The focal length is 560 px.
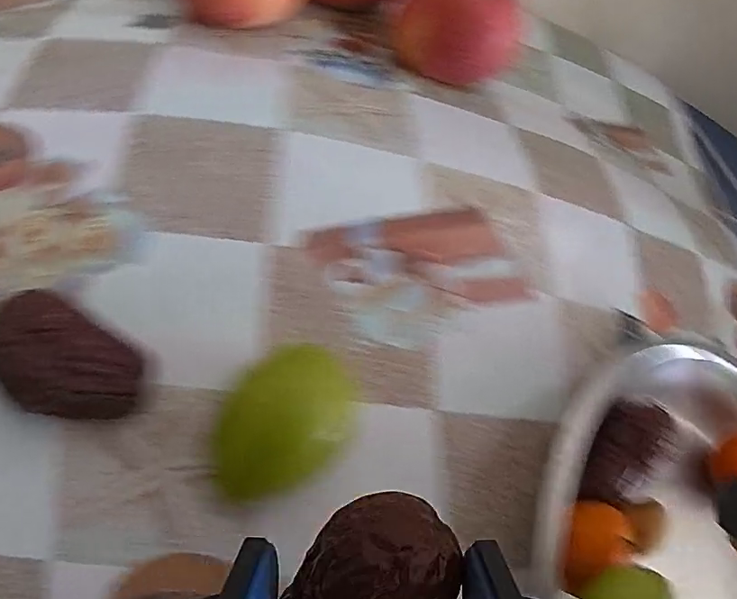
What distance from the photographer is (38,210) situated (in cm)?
18.6

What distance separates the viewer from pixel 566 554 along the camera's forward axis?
164mm

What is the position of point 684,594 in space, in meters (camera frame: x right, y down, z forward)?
(0.148, 0.128, 0.198)

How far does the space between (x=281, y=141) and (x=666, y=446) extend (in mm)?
209

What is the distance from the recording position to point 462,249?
0.240 meters

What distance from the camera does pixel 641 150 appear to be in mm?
379

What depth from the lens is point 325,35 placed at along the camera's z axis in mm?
306

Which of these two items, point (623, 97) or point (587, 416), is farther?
point (623, 97)

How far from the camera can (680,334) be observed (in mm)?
274

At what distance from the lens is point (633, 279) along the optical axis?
0.908 feet

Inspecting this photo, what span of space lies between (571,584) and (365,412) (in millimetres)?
95

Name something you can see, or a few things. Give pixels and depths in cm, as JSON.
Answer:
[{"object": "checkered tablecloth", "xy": [445, 205], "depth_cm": 24.9}, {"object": "green fruit", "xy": [283, 422], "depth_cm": 14.8}, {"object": "dark brown wrinkled fruit", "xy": [368, 593], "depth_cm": 9.9}]

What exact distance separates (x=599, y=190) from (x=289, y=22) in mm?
207

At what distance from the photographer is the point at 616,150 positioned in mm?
358

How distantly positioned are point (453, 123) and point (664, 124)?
24.7 cm

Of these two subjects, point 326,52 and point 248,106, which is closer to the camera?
point 248,106

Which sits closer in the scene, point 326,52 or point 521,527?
point 521,527

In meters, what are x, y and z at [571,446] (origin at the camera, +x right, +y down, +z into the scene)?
(0.070, 0.048, 0.177)
